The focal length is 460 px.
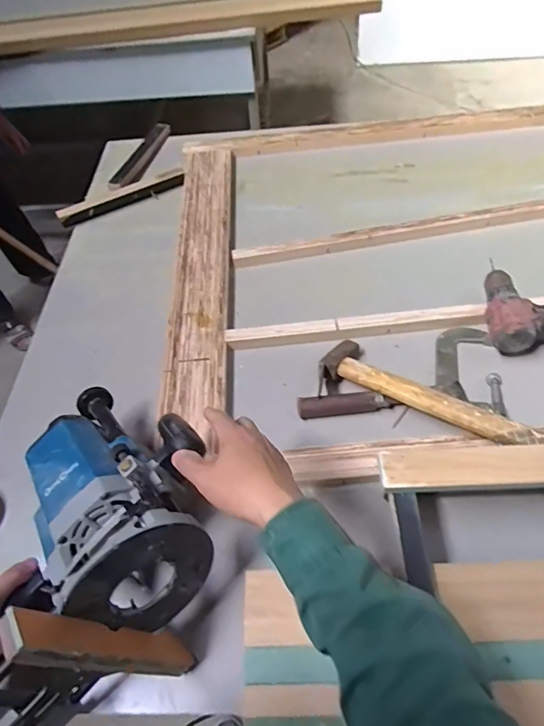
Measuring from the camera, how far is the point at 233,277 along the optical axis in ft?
2.823

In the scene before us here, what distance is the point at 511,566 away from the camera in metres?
0.469

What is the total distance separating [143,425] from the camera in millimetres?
677

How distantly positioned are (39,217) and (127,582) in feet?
5.866

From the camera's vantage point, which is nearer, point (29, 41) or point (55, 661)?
point (55, 661)

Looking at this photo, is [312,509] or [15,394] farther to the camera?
[15,394]

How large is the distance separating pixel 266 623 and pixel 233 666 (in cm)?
9.8

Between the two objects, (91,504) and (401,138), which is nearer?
(91,504)

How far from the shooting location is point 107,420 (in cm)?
61.5

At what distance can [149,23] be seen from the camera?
1336 millimetres

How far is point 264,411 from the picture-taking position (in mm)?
733

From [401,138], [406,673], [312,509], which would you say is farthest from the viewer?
[401,138]

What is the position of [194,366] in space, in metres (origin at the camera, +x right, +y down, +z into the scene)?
(-0.124, 0.007, 0.725)

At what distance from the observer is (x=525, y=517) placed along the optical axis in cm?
57.8

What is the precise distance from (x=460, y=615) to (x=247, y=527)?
0.265m

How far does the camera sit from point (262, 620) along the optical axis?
0.457 meters

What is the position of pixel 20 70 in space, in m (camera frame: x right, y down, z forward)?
(-0.719, -0.836, 1.353)

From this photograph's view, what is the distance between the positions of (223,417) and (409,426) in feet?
1.111

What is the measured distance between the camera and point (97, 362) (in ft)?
2.737

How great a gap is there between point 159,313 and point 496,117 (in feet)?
2.872

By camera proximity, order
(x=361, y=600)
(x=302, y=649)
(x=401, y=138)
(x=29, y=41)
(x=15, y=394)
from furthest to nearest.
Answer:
(x=29, y=41) → (x=401, y=138) → (x=15, y=394) → (x=302, y=649) → (x=361, y=600)

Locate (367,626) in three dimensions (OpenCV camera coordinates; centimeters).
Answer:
(6.3, 17.4, 29.3)

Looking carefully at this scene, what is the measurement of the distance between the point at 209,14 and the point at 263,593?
1.569m
